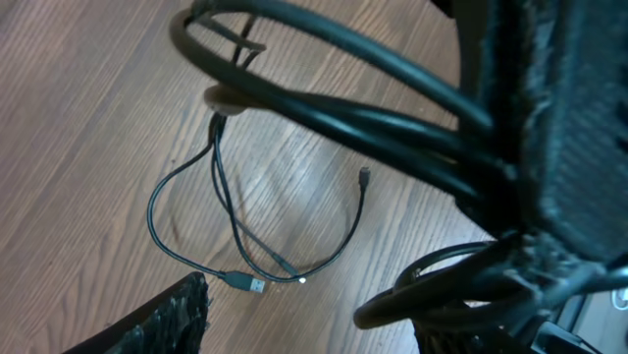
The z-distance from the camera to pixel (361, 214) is 396 mm.
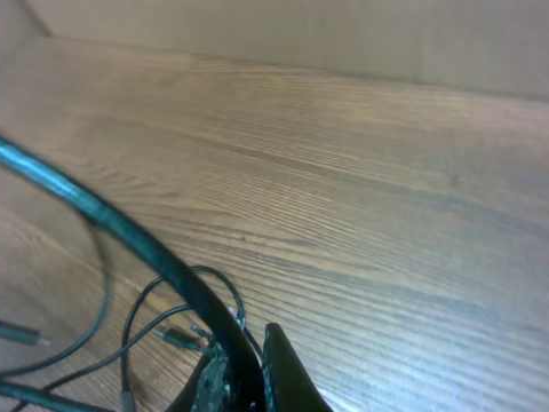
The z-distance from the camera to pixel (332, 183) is 421 mm.
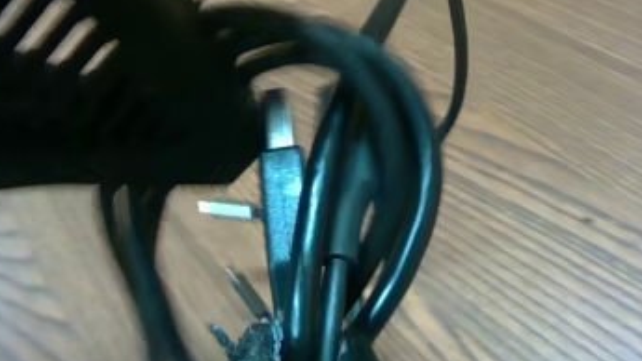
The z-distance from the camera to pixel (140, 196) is 111 mm.
